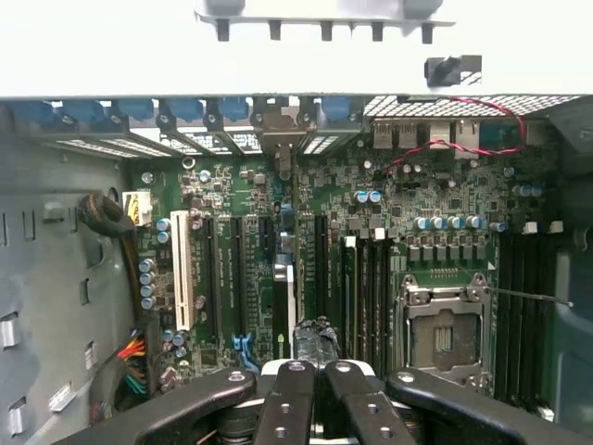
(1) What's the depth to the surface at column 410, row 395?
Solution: 95 millimeters
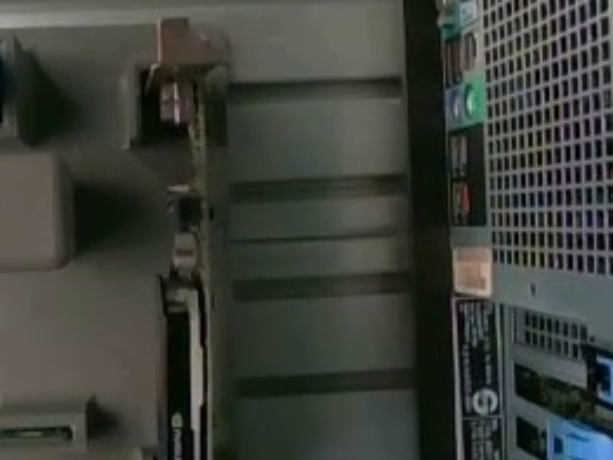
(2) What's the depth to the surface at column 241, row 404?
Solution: 377 millimeters
